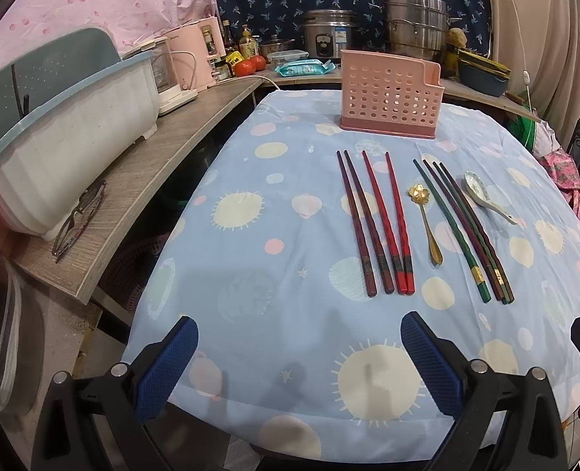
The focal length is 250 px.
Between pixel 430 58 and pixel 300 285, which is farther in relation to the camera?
pixel 430 58

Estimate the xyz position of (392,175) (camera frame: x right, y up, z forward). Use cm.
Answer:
(13.9, 8.3, 31.2)

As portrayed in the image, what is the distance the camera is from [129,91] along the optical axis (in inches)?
12.58

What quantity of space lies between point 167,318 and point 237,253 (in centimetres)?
9.9

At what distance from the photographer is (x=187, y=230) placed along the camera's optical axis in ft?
0.944

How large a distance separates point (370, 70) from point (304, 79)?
43.7 cm

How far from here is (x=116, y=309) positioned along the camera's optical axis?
0.282 meters

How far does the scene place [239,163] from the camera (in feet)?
1.214

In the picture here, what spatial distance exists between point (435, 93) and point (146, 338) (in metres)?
0.545

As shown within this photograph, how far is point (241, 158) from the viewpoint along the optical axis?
14.86 inches

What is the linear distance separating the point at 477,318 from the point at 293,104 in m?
0.545

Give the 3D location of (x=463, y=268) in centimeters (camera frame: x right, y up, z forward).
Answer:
(17.7, -3.2, 20.8)

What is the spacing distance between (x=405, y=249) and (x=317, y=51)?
98.5 centimetres

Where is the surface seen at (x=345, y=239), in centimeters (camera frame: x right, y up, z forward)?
(5.7, -0.4, 25.0)

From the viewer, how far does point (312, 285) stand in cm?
21.9

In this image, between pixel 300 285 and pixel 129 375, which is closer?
pixel 129 375

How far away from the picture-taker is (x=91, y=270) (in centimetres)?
20.0

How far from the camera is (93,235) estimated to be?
0.235 meters

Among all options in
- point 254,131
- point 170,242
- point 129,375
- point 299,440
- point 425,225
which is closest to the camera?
point 129,375

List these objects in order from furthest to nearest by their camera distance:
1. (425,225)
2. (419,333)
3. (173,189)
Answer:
(173,189), (425,225), (419,333)

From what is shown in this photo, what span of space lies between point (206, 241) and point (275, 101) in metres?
0.442

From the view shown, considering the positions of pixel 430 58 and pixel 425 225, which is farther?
pixel 430 58

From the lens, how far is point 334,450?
4.92 inches
